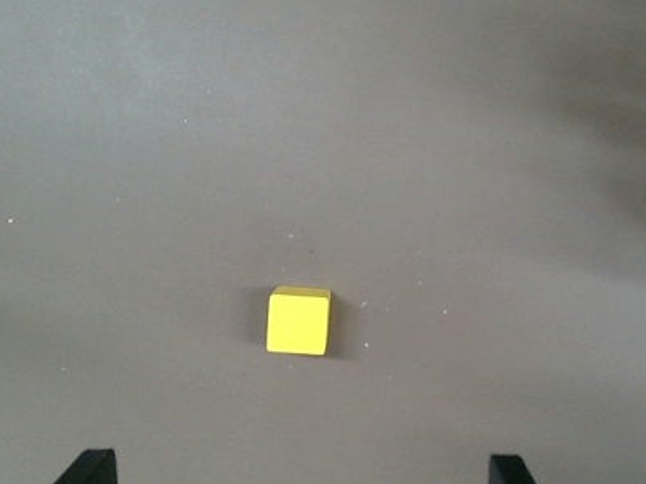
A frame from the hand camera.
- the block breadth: 5.3cm
